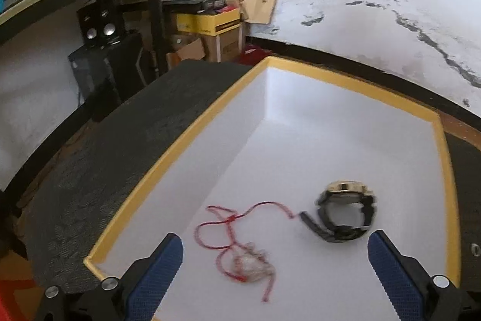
**is the black watch thinner than 2 inches across
A. Yes B. No**
B

**Compute the norm of the vector from the yellow box at (x=211, y=25) to the black watch at (x=343, y=191).
A. 85.8 inches B. 44.6 inches**
B

**Work out how far the yellow box at (x=211, y=25) is from the camera's viewpoint.
A. 39.4 inches B. 19.5 inches C. 79.5 inches**
A

**What's the range from the camera to the black watch?
A. 15.9 inches B. 9.2 inches**
B

